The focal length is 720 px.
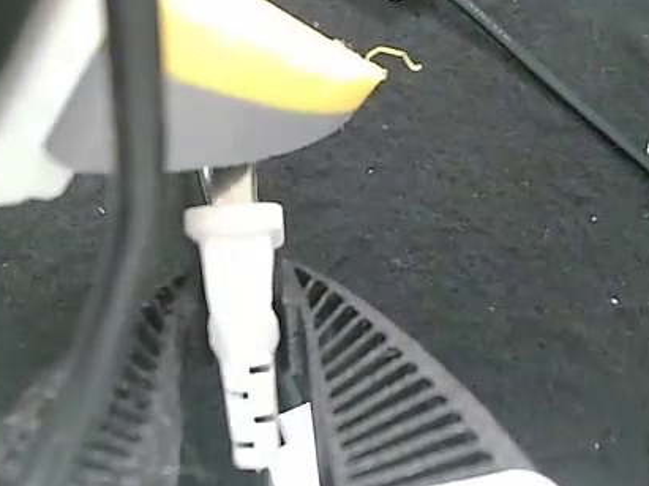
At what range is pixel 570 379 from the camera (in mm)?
221

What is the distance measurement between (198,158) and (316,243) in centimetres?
12.8

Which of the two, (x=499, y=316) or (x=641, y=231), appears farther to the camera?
(x=641, y=231)

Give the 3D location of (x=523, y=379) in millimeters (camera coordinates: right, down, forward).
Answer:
(58, 40, 217)

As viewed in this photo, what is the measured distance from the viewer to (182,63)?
0.263ft

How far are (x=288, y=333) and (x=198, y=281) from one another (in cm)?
1.8

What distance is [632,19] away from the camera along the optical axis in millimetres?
289

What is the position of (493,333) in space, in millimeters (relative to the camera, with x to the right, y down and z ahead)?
(51, 27, 220)

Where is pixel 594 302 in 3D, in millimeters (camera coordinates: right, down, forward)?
(85, 18, 234)

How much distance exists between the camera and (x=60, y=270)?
192mm

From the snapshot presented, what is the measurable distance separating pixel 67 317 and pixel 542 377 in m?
0.14

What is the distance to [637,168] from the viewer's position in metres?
0.26

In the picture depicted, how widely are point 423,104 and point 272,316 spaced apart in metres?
0.14

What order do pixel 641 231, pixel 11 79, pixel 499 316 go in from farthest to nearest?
1. pixel 641 231
2. pixel 499 316
3. pixel 11 79

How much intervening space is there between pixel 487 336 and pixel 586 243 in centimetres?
5.2

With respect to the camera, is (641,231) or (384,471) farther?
(641,231)

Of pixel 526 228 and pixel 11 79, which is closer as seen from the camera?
pixel 11 79

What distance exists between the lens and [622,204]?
25.1 centimetres

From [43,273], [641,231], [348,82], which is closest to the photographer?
[348,82]

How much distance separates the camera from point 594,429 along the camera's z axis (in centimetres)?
21.7

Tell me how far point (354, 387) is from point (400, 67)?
172mm

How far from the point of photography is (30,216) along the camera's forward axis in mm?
195

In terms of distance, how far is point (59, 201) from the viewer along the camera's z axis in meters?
0.20
